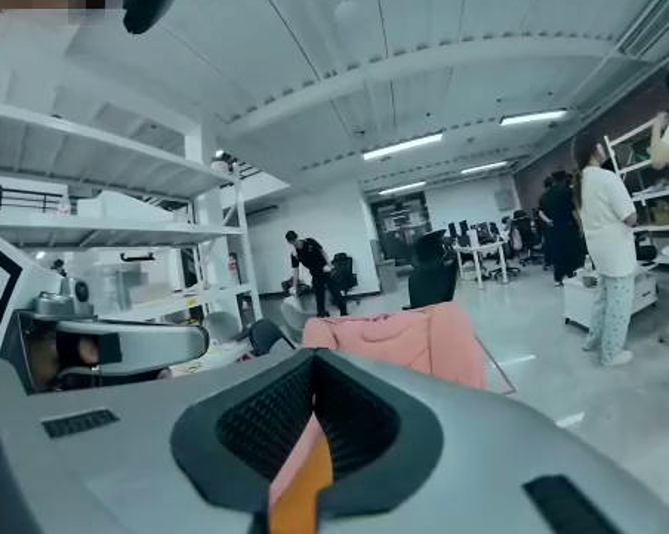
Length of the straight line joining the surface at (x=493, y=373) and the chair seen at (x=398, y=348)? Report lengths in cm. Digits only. 135.2
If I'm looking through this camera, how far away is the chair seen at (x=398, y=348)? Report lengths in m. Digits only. 0.806
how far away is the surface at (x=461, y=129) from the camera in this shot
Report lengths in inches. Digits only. 129.3
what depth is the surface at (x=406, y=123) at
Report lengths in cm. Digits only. 297.2
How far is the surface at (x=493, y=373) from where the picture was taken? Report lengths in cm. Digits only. 151.3
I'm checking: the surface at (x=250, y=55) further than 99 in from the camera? No
